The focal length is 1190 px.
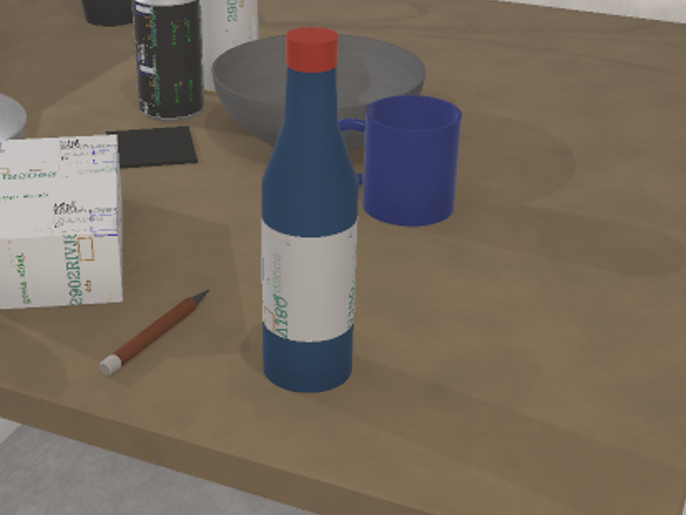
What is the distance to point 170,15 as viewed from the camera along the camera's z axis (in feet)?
3.652

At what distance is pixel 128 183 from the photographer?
3.422ft

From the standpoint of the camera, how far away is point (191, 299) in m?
0.854

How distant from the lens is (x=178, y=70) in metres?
1.141

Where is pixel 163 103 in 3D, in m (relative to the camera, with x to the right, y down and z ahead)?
(-0.175, -0.150, 1.155)

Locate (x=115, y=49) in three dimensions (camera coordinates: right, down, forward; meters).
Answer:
(-0.259, -0.238, 1.349)

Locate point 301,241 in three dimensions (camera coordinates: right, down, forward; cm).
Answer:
(-2.5, -1.0, 72.1)

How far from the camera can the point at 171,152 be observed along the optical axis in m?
1.096

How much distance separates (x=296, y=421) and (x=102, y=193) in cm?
25.7

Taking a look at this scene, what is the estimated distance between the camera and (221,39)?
1199mm

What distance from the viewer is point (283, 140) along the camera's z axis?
0.711 m

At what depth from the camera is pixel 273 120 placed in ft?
3.416

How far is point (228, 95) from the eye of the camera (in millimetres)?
1062
